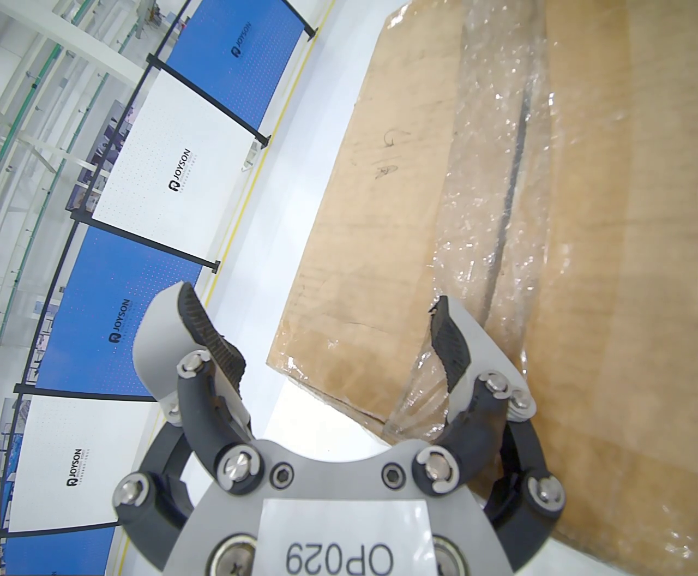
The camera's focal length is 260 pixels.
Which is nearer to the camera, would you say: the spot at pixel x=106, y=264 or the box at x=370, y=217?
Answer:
The box at x=370, y=217 is closest.
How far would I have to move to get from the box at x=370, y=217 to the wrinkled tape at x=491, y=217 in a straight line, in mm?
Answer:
Somewhere around 59 millimetres.
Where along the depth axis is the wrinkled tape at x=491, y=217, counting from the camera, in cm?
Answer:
About 10.8 centimetres.
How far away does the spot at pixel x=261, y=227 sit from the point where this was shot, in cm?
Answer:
Somewhere near 223.3 centimetres.
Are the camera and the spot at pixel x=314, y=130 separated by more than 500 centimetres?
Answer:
No.
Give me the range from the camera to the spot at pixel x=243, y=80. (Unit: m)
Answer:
The camera is 2.465 metres from the spot at pixel x=243, y=80.
